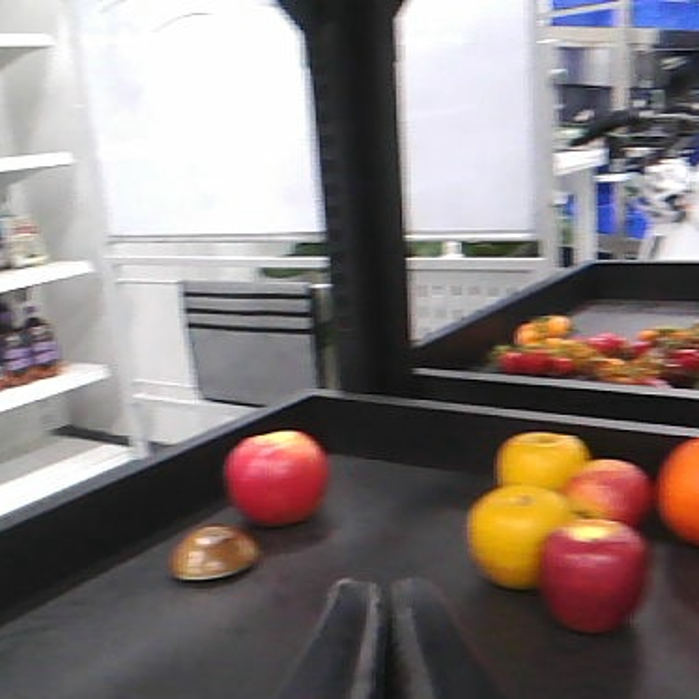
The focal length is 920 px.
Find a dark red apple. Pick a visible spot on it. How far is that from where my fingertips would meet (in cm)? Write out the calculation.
Where the fingertips would meet: at (381, 651), depth ~ 12.0 cm
Dark red apple: at (613, 490), depth ~ 76.7 cm
Forward = object depth - fingertip depth = 76.7 - 12.0 = 64.7 cm
Right of the fingertips ~ 19.3 cm
Down from the fingertips ~ 2.8 cm
Distance = sqrt(forward**2 + right**2 + down**2) = sqrt(64.7**2 + 19.3**2 + 2.8**2) = 67.6 cm
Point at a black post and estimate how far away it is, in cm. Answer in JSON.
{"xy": [346, 32], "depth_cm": 95.4}
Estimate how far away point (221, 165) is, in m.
2.007
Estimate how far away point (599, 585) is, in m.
0.630
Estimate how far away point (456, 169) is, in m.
1.656
